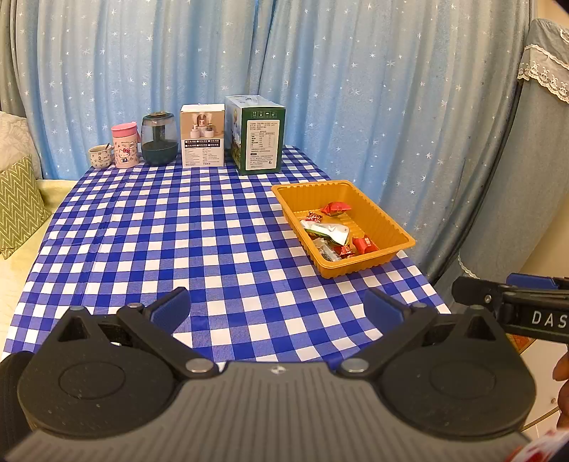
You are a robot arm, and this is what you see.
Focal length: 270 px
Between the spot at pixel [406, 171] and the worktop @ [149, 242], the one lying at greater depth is the spot at pixel [406, 171].
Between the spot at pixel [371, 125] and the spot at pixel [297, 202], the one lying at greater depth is the spot at pixel [371, 125].
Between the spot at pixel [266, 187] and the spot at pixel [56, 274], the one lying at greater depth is the spot at pixel [266, 187].
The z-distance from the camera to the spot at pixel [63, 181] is 102.1 cm.
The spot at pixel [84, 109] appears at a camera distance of 89.4 cm.
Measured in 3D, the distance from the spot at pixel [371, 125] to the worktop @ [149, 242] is 95.2 cm.
